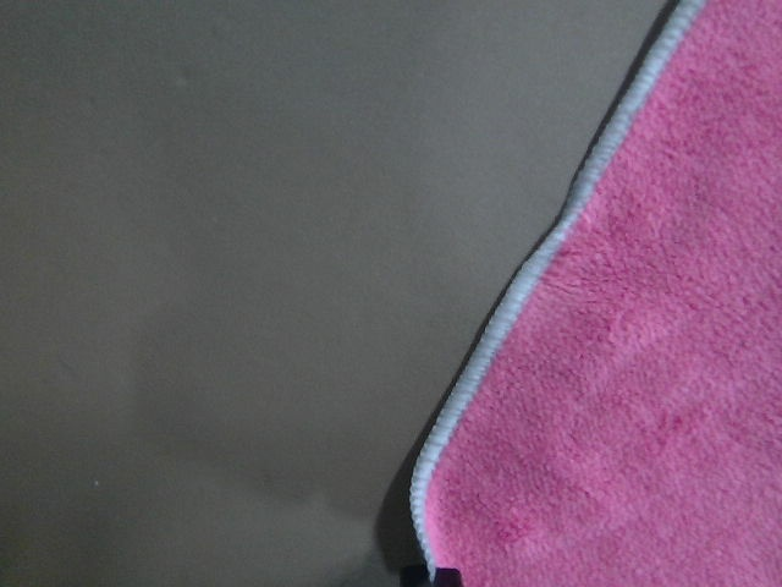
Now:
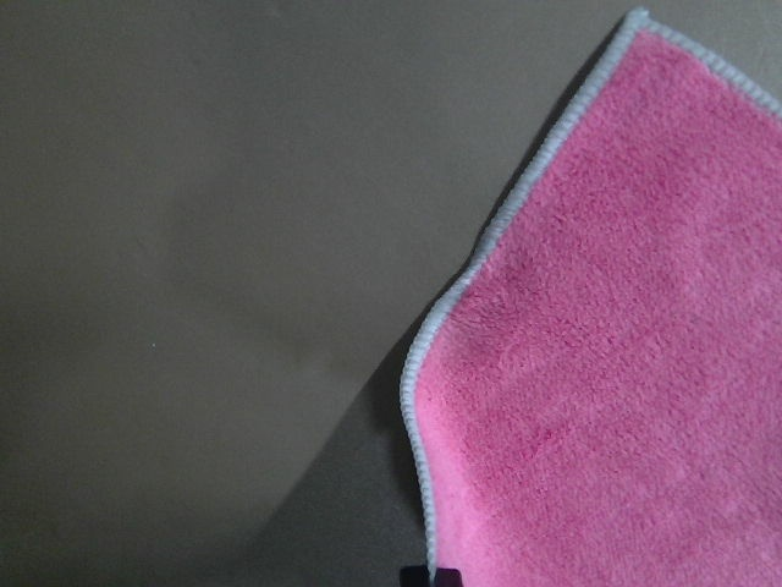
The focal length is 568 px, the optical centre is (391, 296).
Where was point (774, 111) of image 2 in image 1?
out of view
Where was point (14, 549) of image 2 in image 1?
out of view
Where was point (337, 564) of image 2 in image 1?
out of view
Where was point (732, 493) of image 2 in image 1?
out of view
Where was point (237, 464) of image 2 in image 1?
out of view
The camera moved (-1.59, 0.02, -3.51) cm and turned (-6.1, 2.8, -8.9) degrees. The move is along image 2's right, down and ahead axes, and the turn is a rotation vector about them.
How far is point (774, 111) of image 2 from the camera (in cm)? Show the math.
In image 1: out of view, so can't triangulate
Estimated depth ≈ 19.8 cm
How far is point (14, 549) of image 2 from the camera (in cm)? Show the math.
In image 1: out of view, so can't triangulate
Estimated depth ≈ 21.7 cm
